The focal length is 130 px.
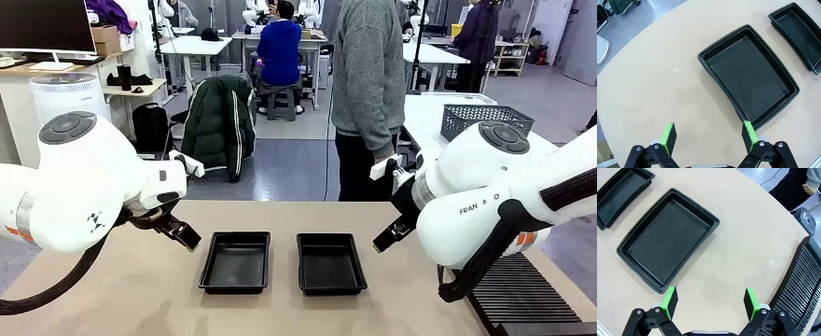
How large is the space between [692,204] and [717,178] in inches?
5.25

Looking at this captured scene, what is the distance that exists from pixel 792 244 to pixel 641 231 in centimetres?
40.4

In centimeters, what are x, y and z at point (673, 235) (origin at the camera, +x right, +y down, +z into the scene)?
(-7.7, -4.3, 26.3)

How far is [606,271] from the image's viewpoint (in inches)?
8.86

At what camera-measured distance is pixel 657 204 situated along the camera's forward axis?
0.792 feet

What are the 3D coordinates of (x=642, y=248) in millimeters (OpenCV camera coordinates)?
(-145, -15, 248)

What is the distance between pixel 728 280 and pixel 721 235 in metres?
0.103

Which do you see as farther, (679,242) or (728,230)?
(728,230)

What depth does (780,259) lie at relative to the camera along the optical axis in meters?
0.300

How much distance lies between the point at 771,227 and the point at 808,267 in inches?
6.70

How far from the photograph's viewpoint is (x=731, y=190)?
30.7cm

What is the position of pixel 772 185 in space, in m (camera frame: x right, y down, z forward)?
(0.898, -0.993, 1.425)

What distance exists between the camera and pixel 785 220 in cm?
32.3

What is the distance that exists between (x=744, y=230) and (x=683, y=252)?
155 millimetres

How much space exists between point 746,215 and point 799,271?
215 millimetres

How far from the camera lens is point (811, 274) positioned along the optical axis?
0.943 feet

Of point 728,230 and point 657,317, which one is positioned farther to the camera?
point 728,230

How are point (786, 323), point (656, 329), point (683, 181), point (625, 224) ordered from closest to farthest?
point (786, 323), point (656, 329), point (625, 224), point (683, 181)

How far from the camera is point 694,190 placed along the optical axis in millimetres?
290

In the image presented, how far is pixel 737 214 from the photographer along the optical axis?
0.977 ft

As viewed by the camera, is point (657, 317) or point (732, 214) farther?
point (732, 214)

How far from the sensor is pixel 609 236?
0.238m

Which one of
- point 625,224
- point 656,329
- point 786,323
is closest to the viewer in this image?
point 786,323
